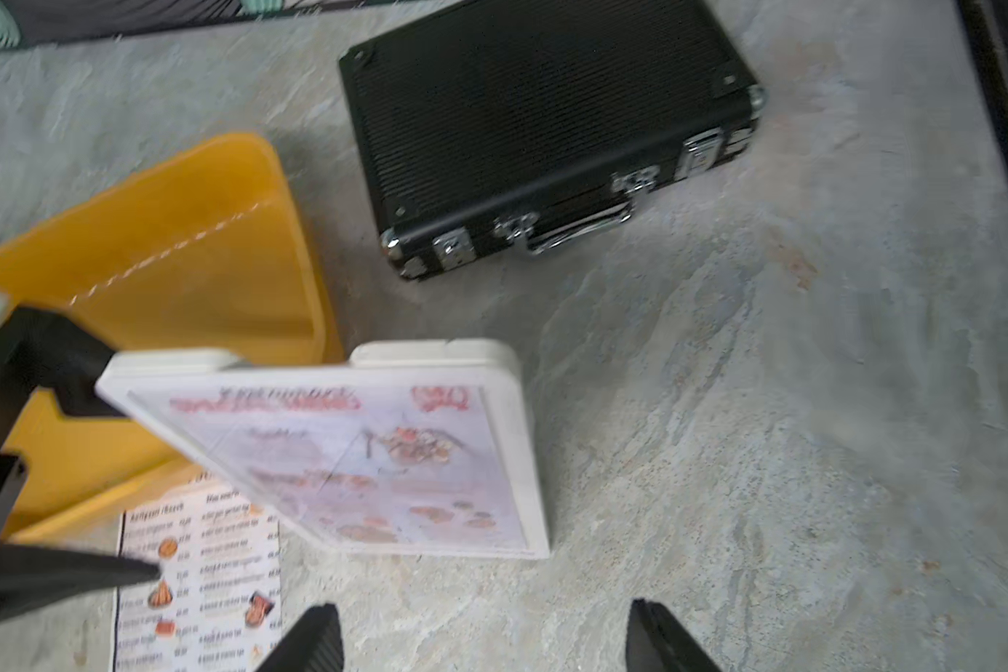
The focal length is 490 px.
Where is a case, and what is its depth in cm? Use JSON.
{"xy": [575, 89], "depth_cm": 37.2}
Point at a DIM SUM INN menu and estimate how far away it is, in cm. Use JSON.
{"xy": [197, 628], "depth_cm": 35.9}
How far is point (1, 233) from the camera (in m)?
0.521
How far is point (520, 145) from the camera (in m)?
0.366
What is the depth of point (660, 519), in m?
0.331
